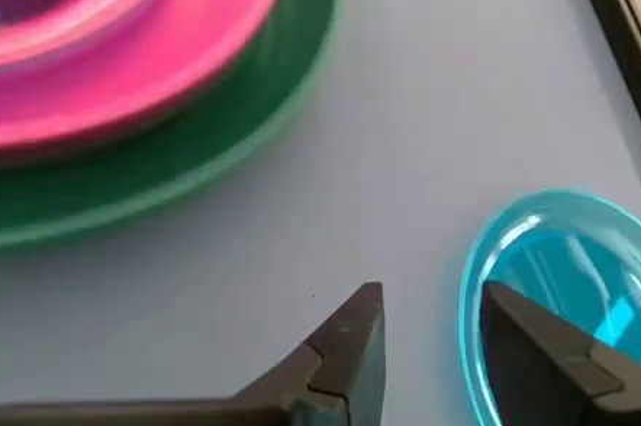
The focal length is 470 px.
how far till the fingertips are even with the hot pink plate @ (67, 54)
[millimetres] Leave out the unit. 34
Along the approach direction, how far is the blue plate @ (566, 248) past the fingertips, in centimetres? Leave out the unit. 12.6
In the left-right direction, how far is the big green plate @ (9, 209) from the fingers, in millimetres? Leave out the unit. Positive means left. +104
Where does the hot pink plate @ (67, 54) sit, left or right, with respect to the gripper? left
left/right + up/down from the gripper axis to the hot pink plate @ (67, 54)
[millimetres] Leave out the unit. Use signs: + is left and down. [+94, -57]
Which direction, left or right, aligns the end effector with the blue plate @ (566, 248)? right
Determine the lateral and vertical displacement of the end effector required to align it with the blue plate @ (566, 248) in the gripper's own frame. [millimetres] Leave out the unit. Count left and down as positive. [-80, +35]
